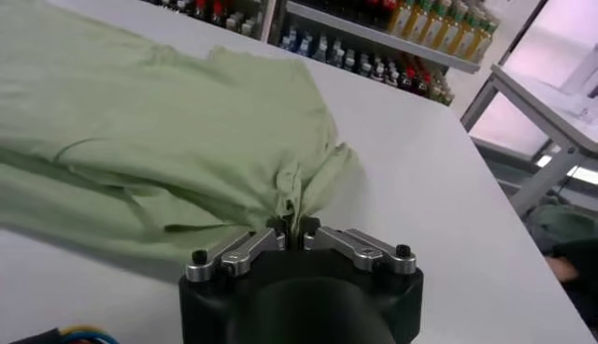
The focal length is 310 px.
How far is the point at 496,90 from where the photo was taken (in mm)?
1175

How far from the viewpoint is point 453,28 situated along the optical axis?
4.146 feet

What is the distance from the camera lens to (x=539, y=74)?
1.899m

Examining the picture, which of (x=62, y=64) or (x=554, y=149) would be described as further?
(x=554, y=149)

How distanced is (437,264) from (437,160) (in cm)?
19.8

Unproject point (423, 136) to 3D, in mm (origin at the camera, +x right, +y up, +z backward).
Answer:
(197, 60, -495)

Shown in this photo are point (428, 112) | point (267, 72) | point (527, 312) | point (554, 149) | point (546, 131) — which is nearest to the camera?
point (527, 312)

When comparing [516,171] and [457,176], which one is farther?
[516,171]

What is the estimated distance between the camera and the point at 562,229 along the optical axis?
1.378m

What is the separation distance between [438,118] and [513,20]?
1.141m

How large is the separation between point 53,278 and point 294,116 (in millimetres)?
292

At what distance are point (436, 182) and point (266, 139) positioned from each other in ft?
0.765

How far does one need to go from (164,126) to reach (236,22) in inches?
48.93

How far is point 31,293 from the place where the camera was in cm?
19.0

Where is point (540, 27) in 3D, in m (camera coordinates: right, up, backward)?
(1.365, 0.834, -1.739)

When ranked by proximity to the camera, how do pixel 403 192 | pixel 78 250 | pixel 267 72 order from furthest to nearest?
pixel 267 72, pixel 403 192, pixel 78 250

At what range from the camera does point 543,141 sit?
2.165 meters

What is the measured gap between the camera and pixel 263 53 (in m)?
0.548

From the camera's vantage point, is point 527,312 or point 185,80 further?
point 185,80

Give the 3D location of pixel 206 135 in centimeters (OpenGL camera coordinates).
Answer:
(-10.0, 4.0, -31.7)

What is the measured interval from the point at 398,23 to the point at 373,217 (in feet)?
4.003

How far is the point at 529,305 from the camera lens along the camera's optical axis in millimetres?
295

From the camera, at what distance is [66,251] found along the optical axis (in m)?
0.215
